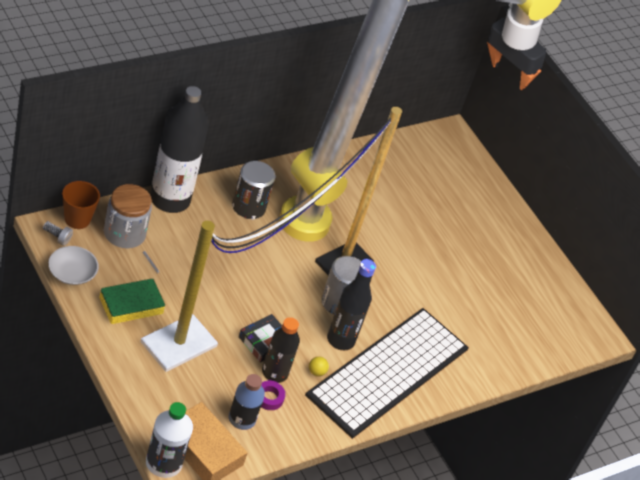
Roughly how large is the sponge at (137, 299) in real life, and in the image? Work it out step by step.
Actual span ≈ 11.5 cm
Edges: (103, 306), (160, 295)
Apparent span = sqrt((160 - 103)^2 + (306 - 295)^2) = 58 px
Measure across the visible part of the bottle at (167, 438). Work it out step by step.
Actual span ≈ 6.4 cm
Edges: (152, 435), (187, 444)
Apparent span = sqrt((187 - 152)^2 + (444 - 435)^2) = 36 px
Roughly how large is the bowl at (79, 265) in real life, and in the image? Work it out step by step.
Actual span ≈ 9.5 cm
Edges: (49, 265), (97, 265)
Apparent span = 97 - 49 = 48 px
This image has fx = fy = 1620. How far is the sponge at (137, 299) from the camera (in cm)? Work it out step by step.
Distance = focal length * actual span / apparent span = 1620 * 11.5 / 58 = 321.2 cm
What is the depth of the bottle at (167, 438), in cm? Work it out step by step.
Distance = focal length * actual span / apparent span = 1620 * 6.4 / 36 = 288.0 cm
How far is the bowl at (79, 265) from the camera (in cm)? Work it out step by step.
Distance = focal length * actual span / apparent span = 1620 * 9.5 / 48 = 320.6 cm
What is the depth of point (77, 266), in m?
3.249
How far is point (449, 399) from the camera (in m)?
3.234
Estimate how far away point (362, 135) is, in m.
3.683
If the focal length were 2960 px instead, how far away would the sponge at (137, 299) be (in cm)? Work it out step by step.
Distance = focal length * actual span / apparent span = 2960 * 11.5 / 58 = 586.9 cm
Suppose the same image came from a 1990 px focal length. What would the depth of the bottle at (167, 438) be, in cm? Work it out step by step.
Distance = focal length * actual span / apparent span = 1990 * 6.4 / 36 = 353.8 cm
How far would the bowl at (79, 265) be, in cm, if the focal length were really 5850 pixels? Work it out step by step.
Distance = focal length * actual span / apparent span = 5850 * 9.5 / 48 = 1157.8 cm
